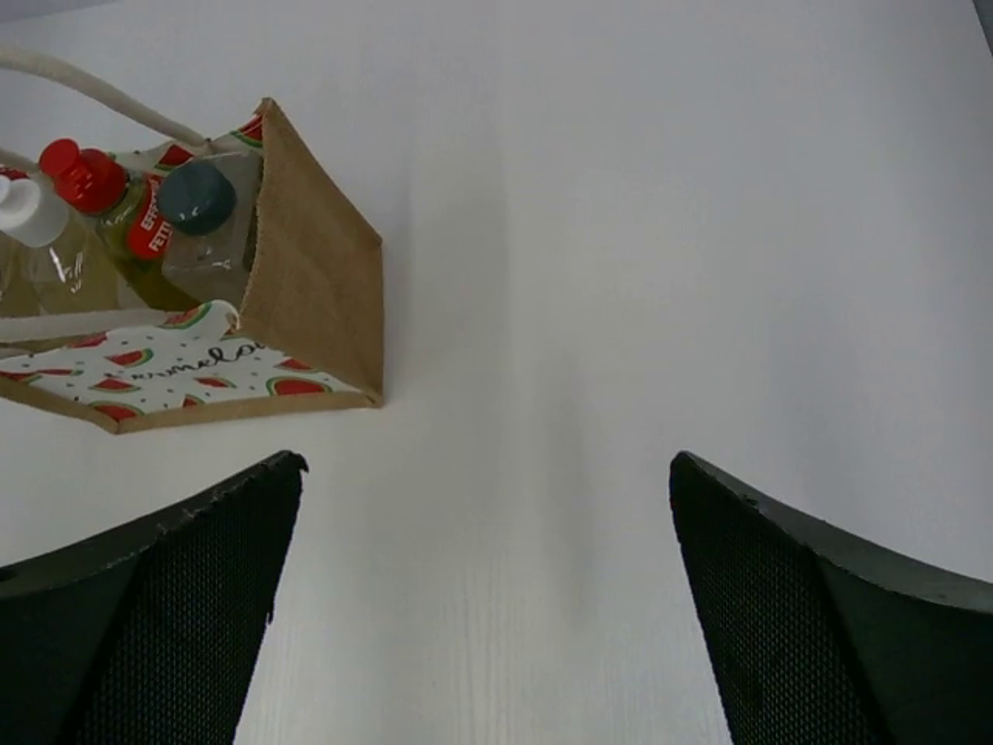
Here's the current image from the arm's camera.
Q: how far from the grey cap at pixel (197, 197) are the gripper tips right now
A: The gap is 8.8 inches.
Q: tcp to the red cap at pixel (81, 171) along the approach axis, how far
A: About 6.7 inches, forward only.
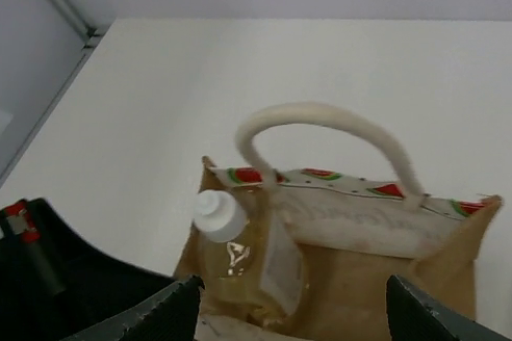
Q: how far from the handles at pixel (318, 119) are the gripper tips right now
A: The gap is 3.2 inches.
